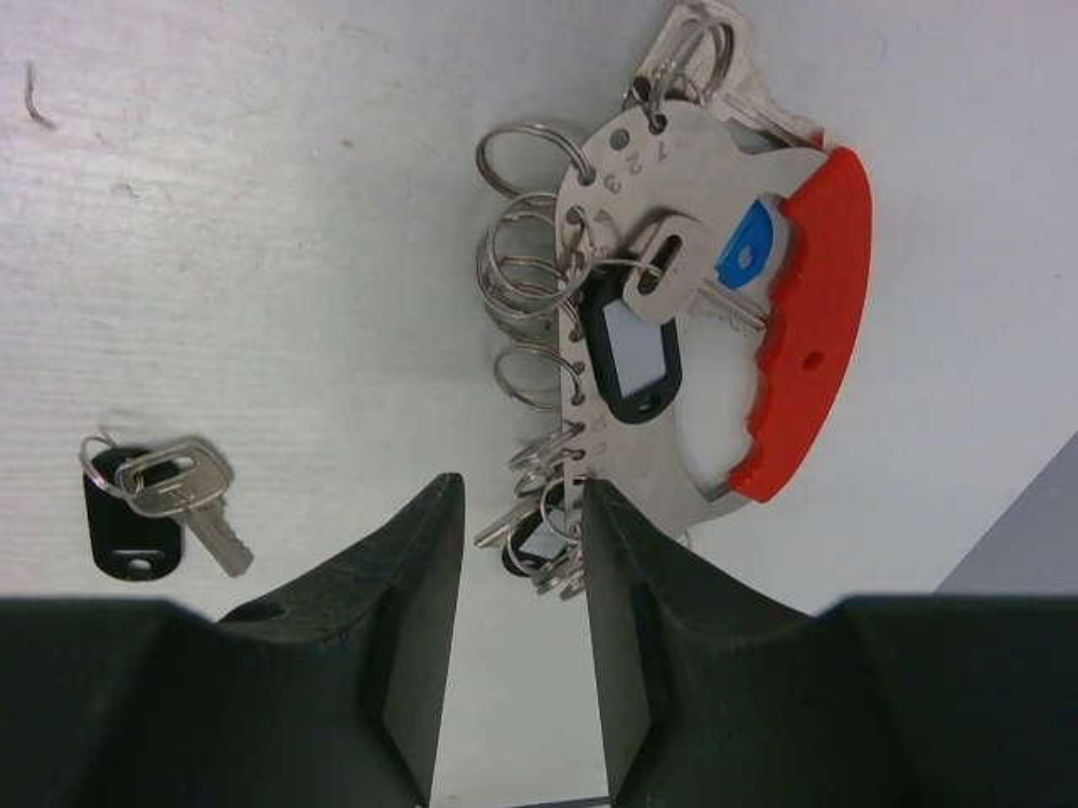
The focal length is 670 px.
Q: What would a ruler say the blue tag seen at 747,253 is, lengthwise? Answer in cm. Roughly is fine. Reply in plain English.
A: Measured along its longest side, the blue tag seen at 747,253 is about 2 cm.
